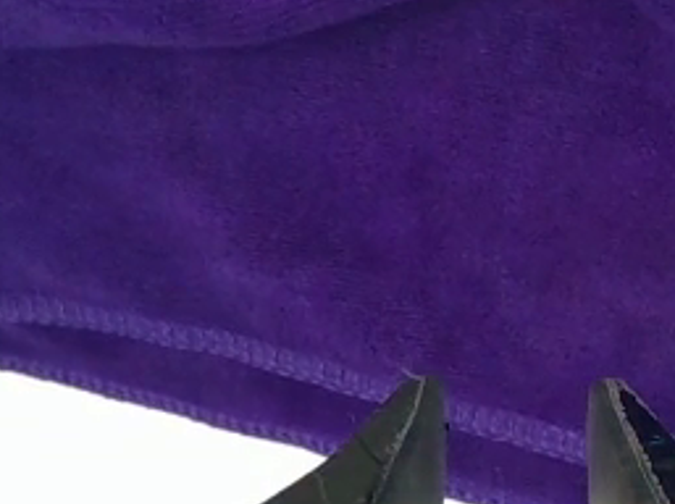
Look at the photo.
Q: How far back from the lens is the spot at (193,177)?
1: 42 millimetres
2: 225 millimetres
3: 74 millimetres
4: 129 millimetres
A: 2
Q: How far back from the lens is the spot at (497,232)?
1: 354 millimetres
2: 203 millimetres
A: 2
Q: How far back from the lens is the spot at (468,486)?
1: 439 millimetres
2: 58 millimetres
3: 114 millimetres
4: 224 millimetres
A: 4
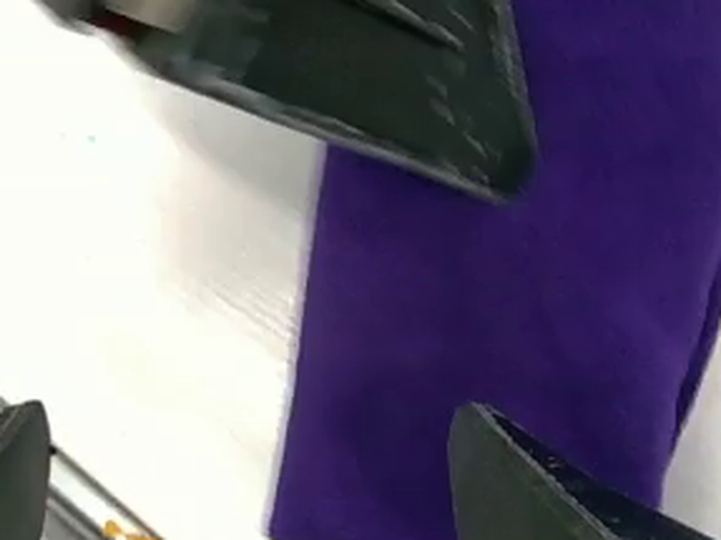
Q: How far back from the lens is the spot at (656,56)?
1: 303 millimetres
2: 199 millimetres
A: 2
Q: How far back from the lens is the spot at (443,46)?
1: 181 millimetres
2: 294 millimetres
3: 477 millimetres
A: 1
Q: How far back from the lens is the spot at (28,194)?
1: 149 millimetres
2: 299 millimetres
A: 2
